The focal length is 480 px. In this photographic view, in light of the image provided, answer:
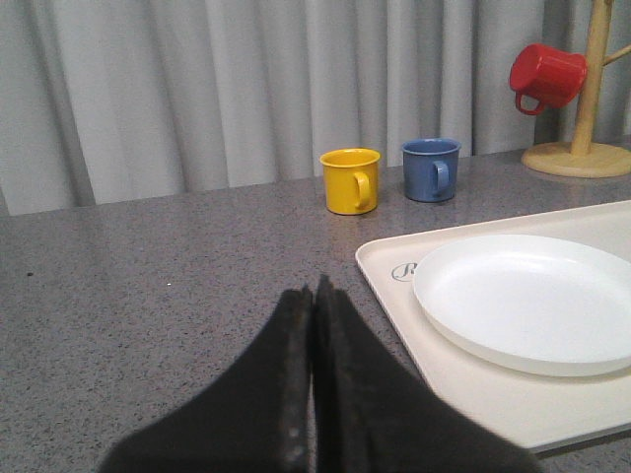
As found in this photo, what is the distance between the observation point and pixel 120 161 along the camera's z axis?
28.84 inches

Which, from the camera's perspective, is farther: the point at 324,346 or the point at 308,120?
the point at 308,120

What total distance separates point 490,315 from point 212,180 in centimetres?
52.0

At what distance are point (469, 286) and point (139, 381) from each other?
28.6 cm

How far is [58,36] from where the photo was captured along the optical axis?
26.13 inches

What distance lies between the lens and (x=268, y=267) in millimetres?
511

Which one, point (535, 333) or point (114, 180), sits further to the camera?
point (114, 180)

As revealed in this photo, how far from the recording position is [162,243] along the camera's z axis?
0.591 meters

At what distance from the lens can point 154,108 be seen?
2.338 ft

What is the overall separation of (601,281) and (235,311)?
0.319 metres

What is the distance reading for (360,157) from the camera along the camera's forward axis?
65.3cm

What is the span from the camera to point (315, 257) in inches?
20.64

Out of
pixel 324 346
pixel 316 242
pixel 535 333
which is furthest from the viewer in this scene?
pixel 316 242

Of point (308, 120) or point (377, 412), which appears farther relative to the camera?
point (308, 120)

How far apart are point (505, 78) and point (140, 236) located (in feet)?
2.029

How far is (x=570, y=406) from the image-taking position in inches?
11.84

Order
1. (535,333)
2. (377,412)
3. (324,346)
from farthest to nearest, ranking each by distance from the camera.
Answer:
(535,333) → (324,346) → (377,412)

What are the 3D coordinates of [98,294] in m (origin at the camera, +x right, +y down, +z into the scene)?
(-0.219, 0.080, 0.488)

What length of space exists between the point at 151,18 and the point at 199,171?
0.761 ft

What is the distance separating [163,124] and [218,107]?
8.6cm

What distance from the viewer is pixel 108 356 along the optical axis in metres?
0.390

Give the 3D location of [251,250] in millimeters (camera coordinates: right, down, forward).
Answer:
(-74, 41, 553)

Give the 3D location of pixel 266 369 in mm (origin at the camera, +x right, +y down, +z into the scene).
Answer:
(-8, 25, 80)
